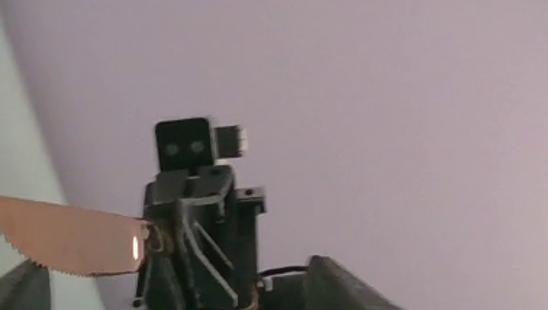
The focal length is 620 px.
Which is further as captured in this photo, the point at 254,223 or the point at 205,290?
the point at 254,223

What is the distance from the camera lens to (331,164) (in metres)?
0.842

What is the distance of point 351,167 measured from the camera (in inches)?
33.05

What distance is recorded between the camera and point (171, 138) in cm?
43.4

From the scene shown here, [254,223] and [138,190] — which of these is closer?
[254,223]

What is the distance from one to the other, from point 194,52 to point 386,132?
0.916 feet

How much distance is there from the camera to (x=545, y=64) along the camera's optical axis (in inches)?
32.66

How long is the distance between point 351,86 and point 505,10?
20.8 centimetres

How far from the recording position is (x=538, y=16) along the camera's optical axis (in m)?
0.835

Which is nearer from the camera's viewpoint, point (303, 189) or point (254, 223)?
point (254, 223)

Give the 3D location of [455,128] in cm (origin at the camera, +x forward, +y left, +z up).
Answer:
(83.3, -22.6, 3.2)

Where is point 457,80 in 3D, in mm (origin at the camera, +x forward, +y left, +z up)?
(837, -228, 93)

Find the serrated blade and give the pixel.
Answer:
(64, 238)

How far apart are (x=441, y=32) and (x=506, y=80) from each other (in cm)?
10.0

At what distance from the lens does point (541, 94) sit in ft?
2.714

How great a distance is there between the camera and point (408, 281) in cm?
82.3

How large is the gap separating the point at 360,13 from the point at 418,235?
299 millimetres

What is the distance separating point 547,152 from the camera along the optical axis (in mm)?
821
